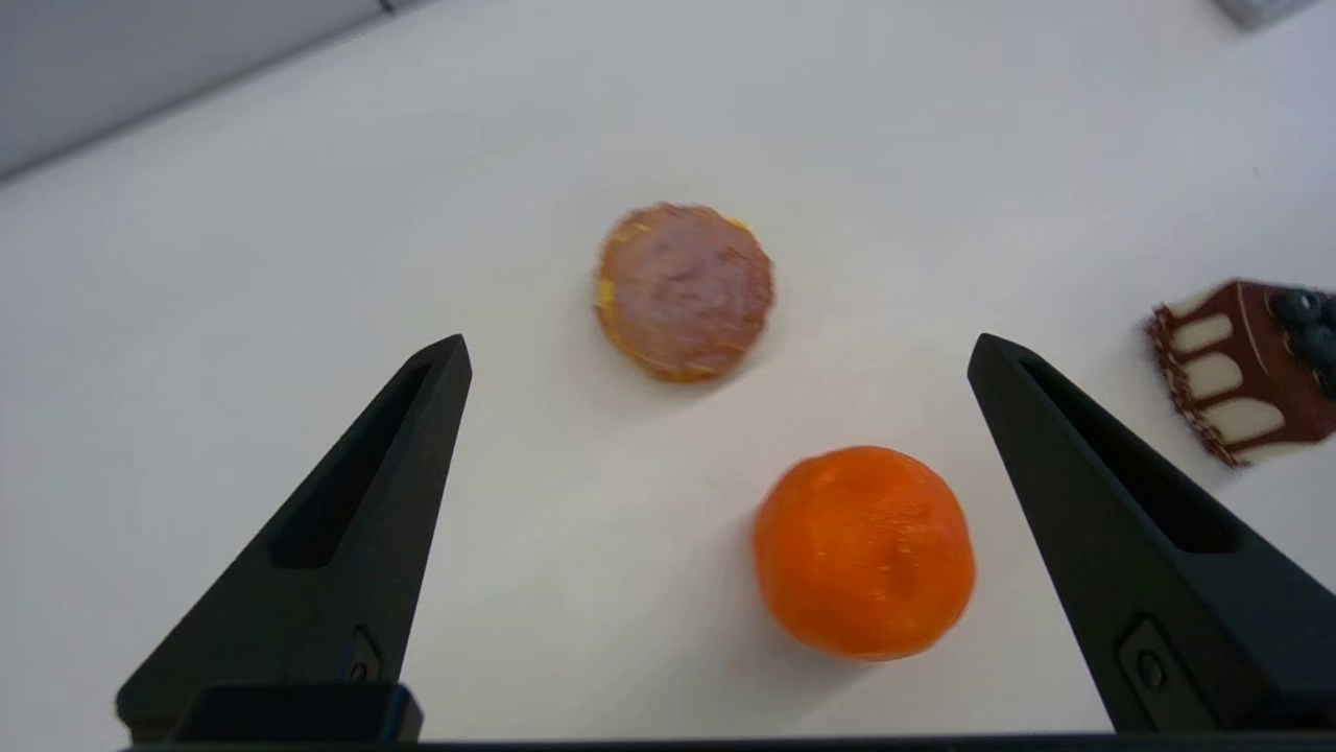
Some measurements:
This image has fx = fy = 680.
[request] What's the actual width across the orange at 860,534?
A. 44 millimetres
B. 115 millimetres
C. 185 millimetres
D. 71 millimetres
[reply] D
